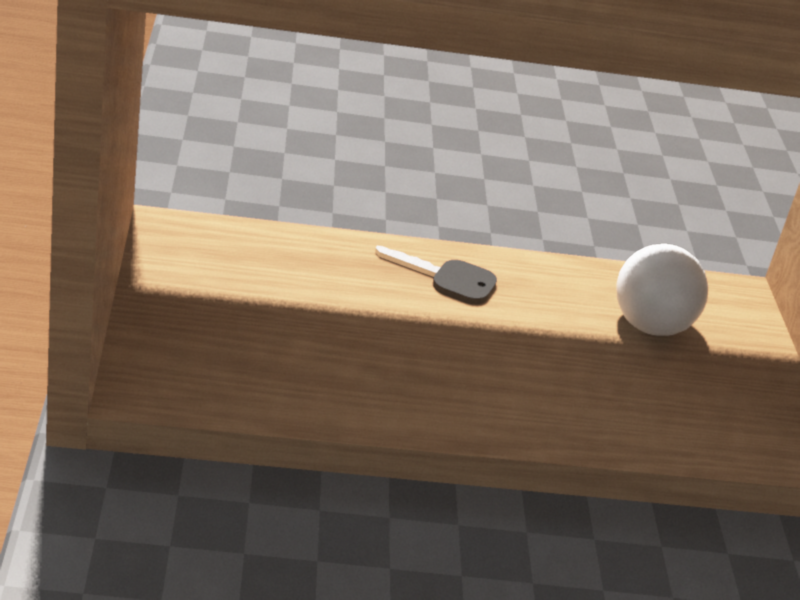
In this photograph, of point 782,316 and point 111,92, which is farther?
point 782,316

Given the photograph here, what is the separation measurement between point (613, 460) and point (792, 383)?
0.112 m

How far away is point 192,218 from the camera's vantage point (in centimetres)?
68.6

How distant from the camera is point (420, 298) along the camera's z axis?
2.171 ft

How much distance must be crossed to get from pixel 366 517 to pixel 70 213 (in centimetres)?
16.1

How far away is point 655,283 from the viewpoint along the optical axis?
64.1 cm

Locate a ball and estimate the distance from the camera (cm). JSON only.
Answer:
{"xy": [662, 290], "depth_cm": 64.0}

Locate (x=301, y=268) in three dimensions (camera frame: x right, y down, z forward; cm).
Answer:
(-4.5, -1.4, 66.6)

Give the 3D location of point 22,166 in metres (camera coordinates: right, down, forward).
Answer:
(-0.564, -0.200, 2.199)

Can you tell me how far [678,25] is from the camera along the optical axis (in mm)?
486

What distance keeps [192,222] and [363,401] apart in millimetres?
142

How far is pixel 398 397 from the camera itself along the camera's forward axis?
601mm

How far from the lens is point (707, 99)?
3.006 ft

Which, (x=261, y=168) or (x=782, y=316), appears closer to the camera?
(x=782, y=316)

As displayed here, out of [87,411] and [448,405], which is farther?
[448,405]

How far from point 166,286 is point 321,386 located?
9.0 centimetres

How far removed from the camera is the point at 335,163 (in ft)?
2.556

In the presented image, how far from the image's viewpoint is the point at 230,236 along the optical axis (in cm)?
67.8
